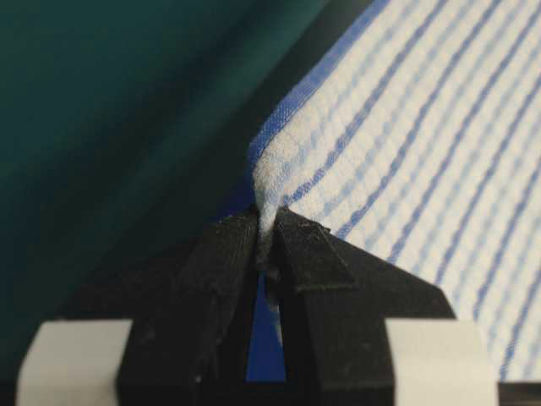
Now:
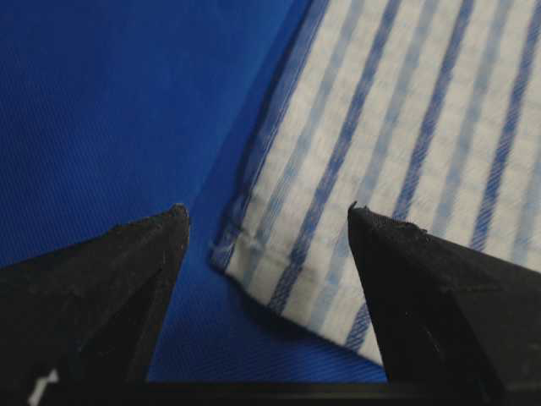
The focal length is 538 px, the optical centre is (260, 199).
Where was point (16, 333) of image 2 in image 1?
on the gripper
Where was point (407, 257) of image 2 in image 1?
on the gripper
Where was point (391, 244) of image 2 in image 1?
on the gripper
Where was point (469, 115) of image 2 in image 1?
out of view
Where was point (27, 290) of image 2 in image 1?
on the gripper
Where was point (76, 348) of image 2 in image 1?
on the gripper
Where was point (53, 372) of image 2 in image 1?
on the gripper
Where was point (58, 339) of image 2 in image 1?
on the gripper
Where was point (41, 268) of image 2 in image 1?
on the gripper
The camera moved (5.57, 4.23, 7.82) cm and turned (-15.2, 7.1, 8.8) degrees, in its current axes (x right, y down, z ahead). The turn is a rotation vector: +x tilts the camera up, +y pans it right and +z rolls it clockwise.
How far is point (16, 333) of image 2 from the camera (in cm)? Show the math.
In image 1: it moves with the camera, so can't triangulate
Depth by eye ≈ 9.0 cm
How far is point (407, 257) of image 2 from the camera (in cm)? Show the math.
In image 1: it moves with the camera, so can't triangulate
Depth by eye ≈ 11.3 cm
